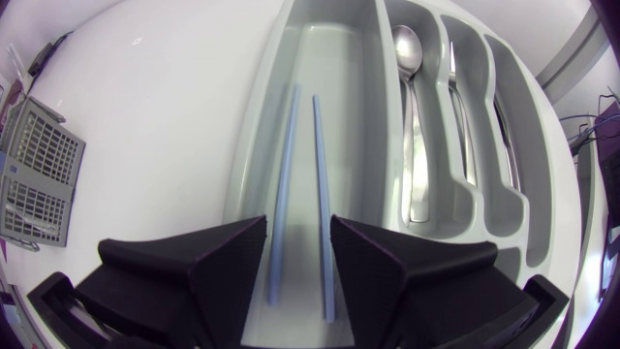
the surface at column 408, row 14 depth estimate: 17.5 centimeters
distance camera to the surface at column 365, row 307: 6.4 centimeters
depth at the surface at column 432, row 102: 16.9 centimeters
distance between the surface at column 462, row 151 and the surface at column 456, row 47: 13.5 centimeters
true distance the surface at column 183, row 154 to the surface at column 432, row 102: 22.6 centimeters
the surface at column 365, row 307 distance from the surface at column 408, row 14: 25.5 centimeters
